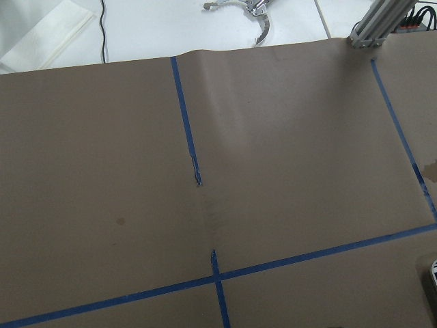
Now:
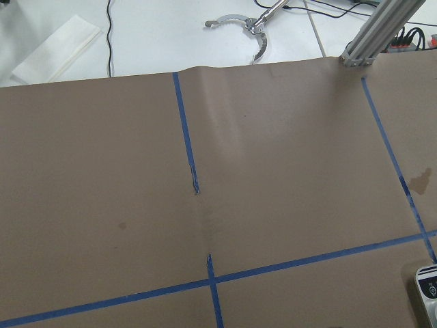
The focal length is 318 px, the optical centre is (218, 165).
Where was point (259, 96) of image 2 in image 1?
[263, 81]
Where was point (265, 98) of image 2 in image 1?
[269, 82]
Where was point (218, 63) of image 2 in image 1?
[219, 47]
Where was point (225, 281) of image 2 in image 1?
[231, 277]
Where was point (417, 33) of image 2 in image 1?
[428, 12]
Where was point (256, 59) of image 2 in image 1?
[258, 42]
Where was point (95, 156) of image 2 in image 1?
[90, 147]
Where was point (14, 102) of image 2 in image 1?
[2, 91]
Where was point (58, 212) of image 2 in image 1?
[52, 208]
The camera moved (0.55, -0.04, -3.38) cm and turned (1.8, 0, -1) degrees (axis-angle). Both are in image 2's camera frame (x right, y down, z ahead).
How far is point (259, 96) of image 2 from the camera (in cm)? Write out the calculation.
Same point in image 1: (263, 81)
Lens distortion: small
With the camera's turn undone = (263, 81) rotated by (-1.8, 0, 1) degrees = (264, 92)
Disparity in x = 264 - 259 = 5 px, too small to triangulate
Depth ≈ 64.1 cm
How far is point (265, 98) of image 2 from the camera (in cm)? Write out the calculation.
Same point in image 1: (269, 82)
Lens distortion: small
With the camera's turn undone = (269, 82) rotated by (-1.8, 0, 1) degrees = (270, 93)
Disparity in x = 270 - 265 = 5 px, too small to triangulate
Depth ≈ 64.1 cm
